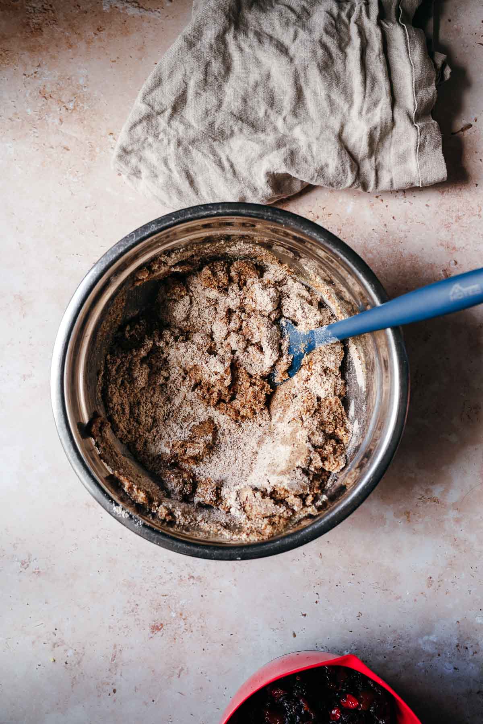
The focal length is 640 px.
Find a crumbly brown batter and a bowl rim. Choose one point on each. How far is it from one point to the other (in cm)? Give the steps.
Crumbly brown batter: at (226, 401), depth ≈ 49.6 cm
Bowl rim: at (132, 517), depth ≈ 42.3 cm
Gap in the image plane ≈ 9.4 cm
Depth gap = 49.6 - 42.3 = 7.3 cm
Total distance = √(gap in the image plane² + depth gap²) = √(9.4² + 7.3²) = 11.9 cm
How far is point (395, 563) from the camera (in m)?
0.532
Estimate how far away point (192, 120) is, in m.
0.484
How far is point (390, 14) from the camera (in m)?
0.487
